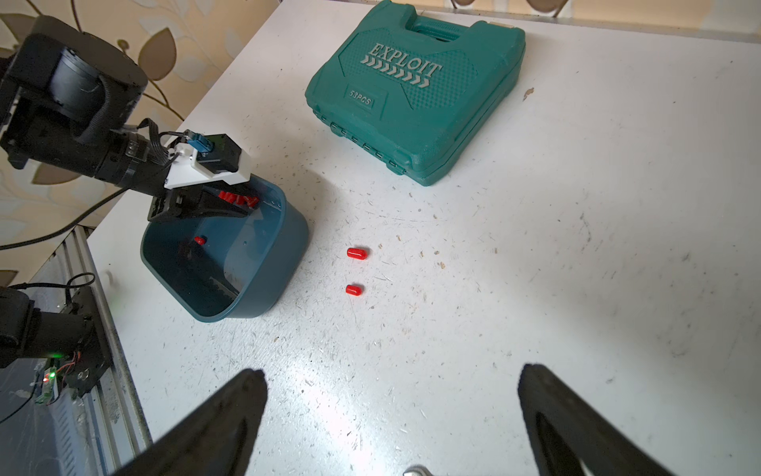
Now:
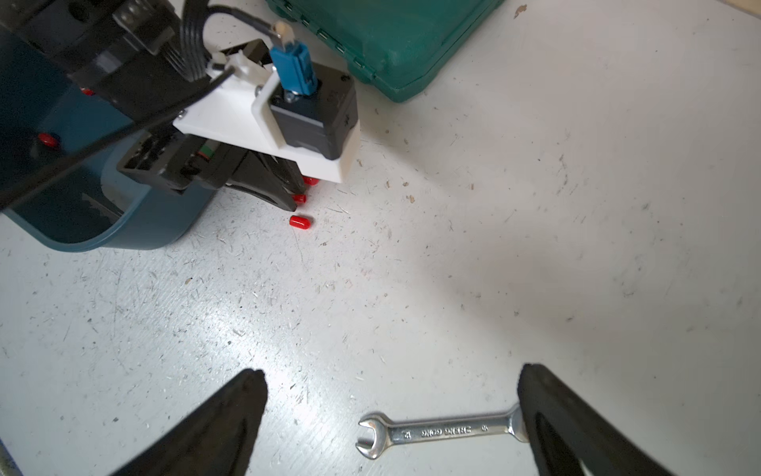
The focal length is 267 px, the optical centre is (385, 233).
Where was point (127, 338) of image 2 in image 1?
hidden
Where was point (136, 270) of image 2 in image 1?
[243, 331]
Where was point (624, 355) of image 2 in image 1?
[685, 424]
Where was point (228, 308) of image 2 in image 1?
[302, 362]
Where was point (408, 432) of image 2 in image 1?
out of view
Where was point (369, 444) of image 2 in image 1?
out of view
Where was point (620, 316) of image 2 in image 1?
[672, 379]
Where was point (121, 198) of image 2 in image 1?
[236, 281]
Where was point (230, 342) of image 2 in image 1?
[303, 390]
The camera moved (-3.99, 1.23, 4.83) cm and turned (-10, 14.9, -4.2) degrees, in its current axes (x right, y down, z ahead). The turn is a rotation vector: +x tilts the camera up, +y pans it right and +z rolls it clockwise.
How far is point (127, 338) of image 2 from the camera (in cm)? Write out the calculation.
In image 1: hidden, so can't triangulate
Depth ≈ 23.9 cm
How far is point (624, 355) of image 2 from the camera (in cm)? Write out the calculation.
In image 1: (685, 424)
Lens distortion: small, but non-square pixels can throw off triangulation
Depth ≈ 20.7 cm
